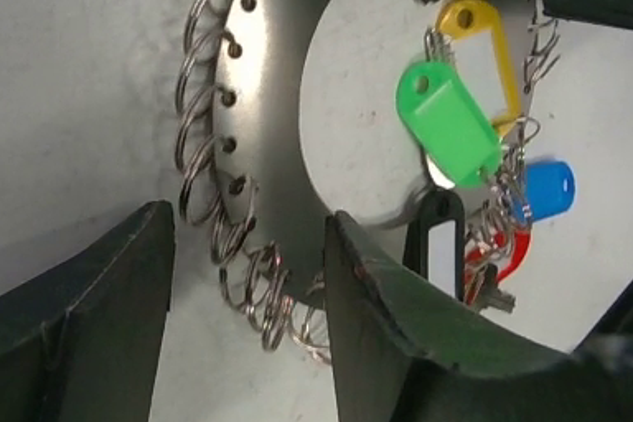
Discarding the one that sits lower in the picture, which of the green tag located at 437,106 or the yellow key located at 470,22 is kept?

the yellow key

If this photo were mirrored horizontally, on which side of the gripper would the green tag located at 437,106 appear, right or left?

left

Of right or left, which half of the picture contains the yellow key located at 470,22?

right

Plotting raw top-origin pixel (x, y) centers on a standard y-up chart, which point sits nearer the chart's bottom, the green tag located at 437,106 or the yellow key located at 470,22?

the yellow key

